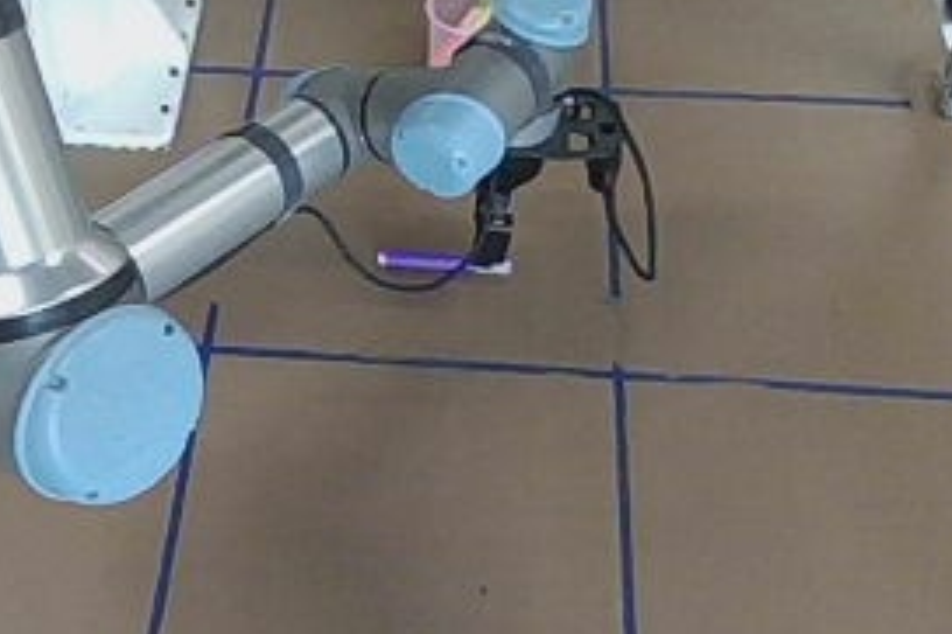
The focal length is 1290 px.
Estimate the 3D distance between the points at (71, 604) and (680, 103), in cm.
86.6
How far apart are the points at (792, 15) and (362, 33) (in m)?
0.52
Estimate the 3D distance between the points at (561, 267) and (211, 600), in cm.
49.6
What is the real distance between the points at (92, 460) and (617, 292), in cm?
71.9
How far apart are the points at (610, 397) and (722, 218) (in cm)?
27.3
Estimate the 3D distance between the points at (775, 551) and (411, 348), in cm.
38.5
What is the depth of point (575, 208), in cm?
135.8
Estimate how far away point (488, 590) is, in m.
1.11
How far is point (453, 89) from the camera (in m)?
0.95
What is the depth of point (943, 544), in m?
1.14
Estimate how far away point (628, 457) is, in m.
1.19
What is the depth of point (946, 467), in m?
1.18
